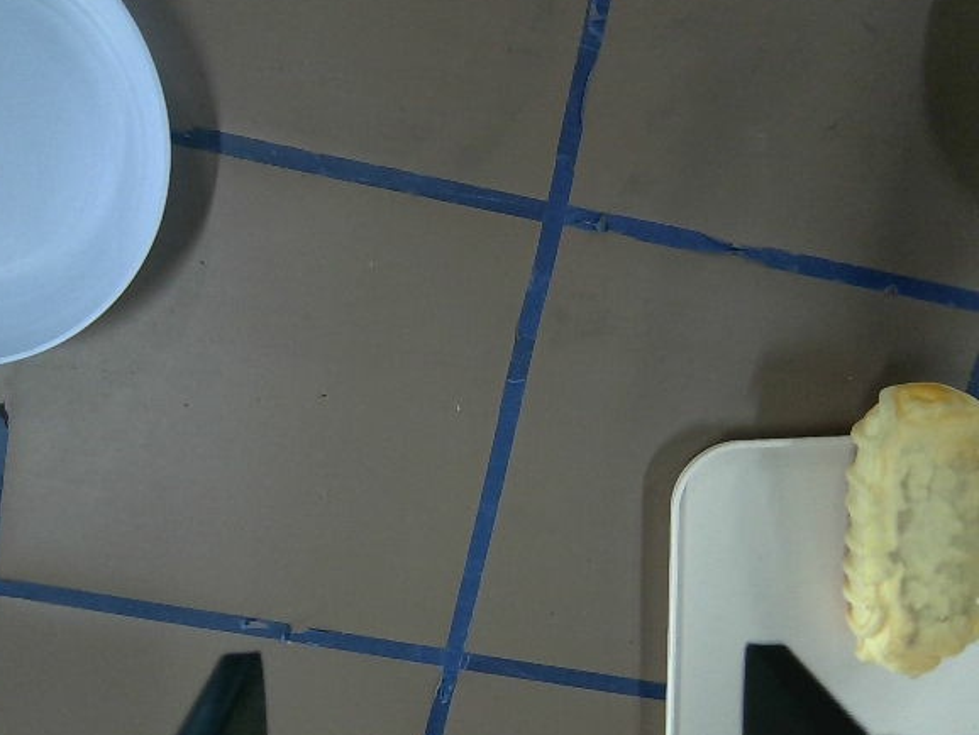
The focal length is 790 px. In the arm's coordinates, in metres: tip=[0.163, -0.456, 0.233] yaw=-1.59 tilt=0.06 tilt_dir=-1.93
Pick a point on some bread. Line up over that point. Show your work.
Bread: pixel (913, 478)
Where the gripper would land: (440, 435)
Gap right in the image ≈ 0.214 m
Gap up in the image ≈ -0.017 m
Image right, in the arm's axes = (cos(yaw), sin(yaw)) = (cos(-1.59), sin(-1.59)) = (-0.019, -1.000)
Image up, in the arm's axes = (-sin(yaw), cos(yaw)) = (1.000, -0.019)
Move = gap right * image right + gap up * image up = 0.214 * (-0.019, -1.000) + (-0.017) * (1.000, -0.019) = (-0.021, -0.214) m
Target = tip + move = (0.163, -0.456) + (-0.021, -0.214) = (0.142, -0.670) m
Length of the move = sqrt((-0.021)^2 + (-0.214)^2) = 0.215 m
Lined up to begin with (within 0.02 m)? 0.215 >= 0.02, so no
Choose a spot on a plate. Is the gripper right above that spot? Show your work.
Plate: pixel (33, 153)
Where the gripper would land: (440, 435)
Gap right in the image ≈ -0.187 m
Gap up in the image ≈ 0.139 m
Image right, in the arm's axes = (cos(yaw), sin(yaw)) = (cos(-1.59), sin(-1.59)) = (-0.019, -1.000)
Image up, in the arm's axes = (-sin(yaw), cos(yaw)) = (1.000, -0.019)
Move = gap right * image right + gap up * image up = -0.187 * (-0.019, -1.000) + 0.139 * (1.000, -0.019) = (0.143, 0.184) m
Target = tip + move = (0.163, -0.456) + (0.143, 0.184) = (0.306, -0.272) m
Length of the move = sqrt(0.143^2 + 0.184^2) = 0.233 m
Lined up (within 0.02 m)? 0.233 >= 0.02, so no
